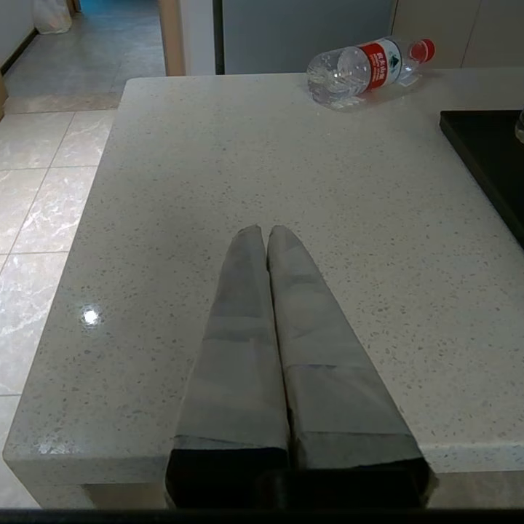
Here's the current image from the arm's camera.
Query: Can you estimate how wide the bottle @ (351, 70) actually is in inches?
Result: about 2.4 inches
